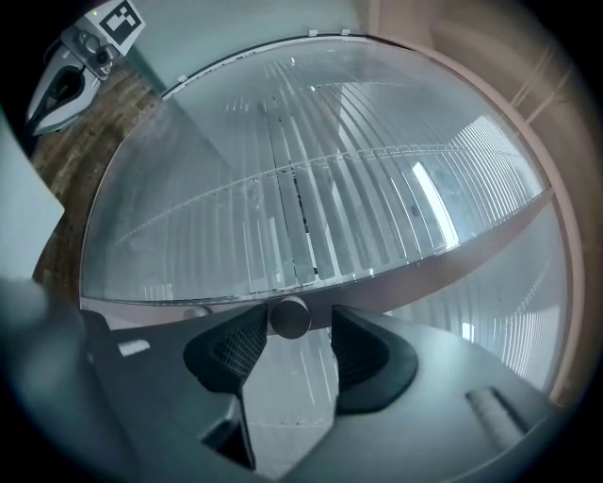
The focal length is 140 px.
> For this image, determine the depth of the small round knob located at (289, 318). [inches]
Looks like 3.6 in.
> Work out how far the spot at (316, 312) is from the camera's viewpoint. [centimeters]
Estimated at 10.5 cm.
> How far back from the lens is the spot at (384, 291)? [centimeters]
About 10.4 cm.
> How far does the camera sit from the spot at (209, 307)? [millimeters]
Close to 111 mm.
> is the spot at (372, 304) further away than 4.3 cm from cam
Yes
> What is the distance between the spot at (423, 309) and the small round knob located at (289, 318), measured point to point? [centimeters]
12.3 cm or so.
